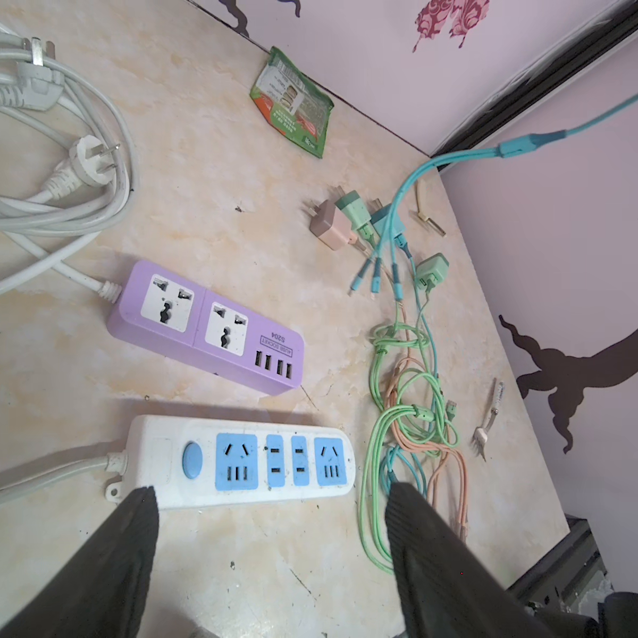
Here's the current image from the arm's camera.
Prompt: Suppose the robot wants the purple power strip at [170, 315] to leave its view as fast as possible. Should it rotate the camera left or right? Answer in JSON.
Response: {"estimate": "right"}

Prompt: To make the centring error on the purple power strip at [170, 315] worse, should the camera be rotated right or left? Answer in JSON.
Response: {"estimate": "right"}

